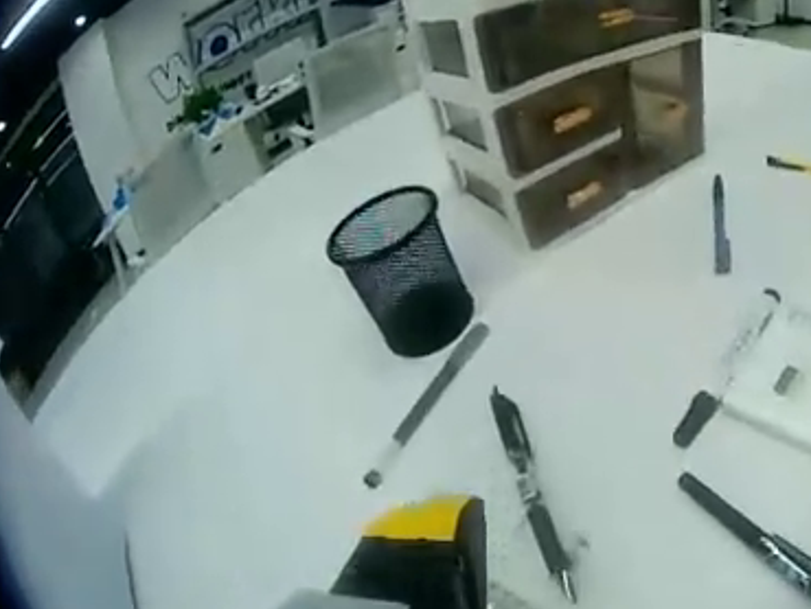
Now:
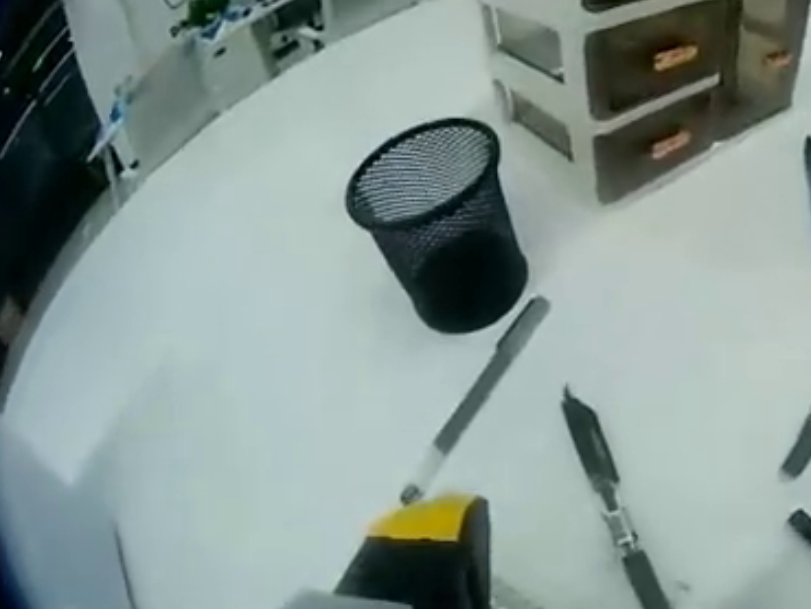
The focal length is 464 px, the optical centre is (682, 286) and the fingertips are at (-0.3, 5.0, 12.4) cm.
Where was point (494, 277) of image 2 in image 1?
[446, 310]
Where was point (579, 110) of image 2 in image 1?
[501, 173]
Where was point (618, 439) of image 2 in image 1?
[534, 423]
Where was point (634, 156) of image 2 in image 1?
[555, 208]
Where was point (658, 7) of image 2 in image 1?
[551, 81]
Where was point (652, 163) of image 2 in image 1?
[570, 212]
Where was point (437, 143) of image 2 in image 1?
[394, 205]
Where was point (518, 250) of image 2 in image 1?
[464, 288]
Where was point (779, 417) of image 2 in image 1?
[674, 398]
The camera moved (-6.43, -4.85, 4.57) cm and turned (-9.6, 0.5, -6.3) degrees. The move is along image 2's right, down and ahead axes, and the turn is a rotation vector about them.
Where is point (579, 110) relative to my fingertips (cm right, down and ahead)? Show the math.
Match in image 1: (501, 173)
Lens distortion: too large to triangulate
Depth ~ 25.4 cm
Right of the camera ~ -6.0 cm
Down from the camera ~ -10.4 cm
Offset = (right, down, depth) - fingertips = (-6.0, -10.4, 25.4) - (-0.3, 5.0, 12.4) = (-5.7, -15.4, 13.0) cm
Between the fingers? no
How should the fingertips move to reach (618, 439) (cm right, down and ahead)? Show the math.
Match in image 1: (534, 423)
Lens distortion: small
Corrected for the turn = (534, 423) rotated by (9.6, -0.5, 6.3) degrees = (525, 326)
Parallax in y = 326 - 439 = -113 px
Pixels from centre = 326 - 286 = 40 px
Depth = (focal length * move down - pixels from centre * move ahead) / parallax = (464 * (-4.85) - 40 * 4.57) / (-113) = (-2250.4 - 182.8) / (-113) = -2433.2 / (-113) = 21.5 cm
Right of the camera ~ -3.1 cm
Down from the camera ~ 7.4 cm
Offset = (right, down, depth) - fingertips = (-3.1, 7.4, 21.5) - (-0.3, 5.0, 12.4) = (-2.8, 2.4, 9.1) cm
Between the fingers? no
